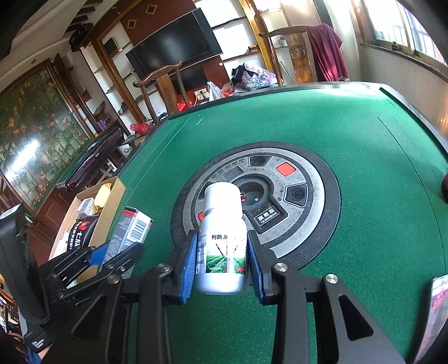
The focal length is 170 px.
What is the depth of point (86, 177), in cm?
126.7
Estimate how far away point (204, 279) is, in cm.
9.0
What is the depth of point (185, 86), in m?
2.036
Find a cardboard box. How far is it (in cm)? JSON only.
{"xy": [117, 191], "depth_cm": 33.5}
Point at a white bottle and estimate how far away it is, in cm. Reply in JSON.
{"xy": [221, 264], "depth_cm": 9.1}
